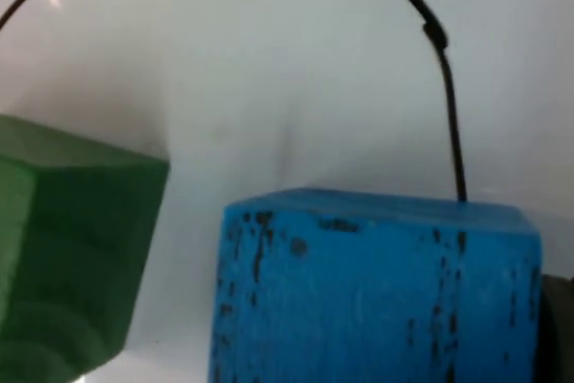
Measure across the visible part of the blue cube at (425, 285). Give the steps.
Physical size ≈ 4.9 cm
Edges: (217, 285), (539, 285)
Size in pixels = 539 - 217 = 322 px
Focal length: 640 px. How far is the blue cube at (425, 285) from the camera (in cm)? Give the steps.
Depth = focal length · physical size / size in pixels = 640 · 4.9 / 322 = 9.7 cm
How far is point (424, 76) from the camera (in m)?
0.146
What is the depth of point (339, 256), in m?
0.099
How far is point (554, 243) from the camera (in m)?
0.139
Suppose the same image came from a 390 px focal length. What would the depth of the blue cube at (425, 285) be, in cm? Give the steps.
Depth = focal length · physical size / size in pixels = 390 · 4.9 / 322 = 5.9 cm
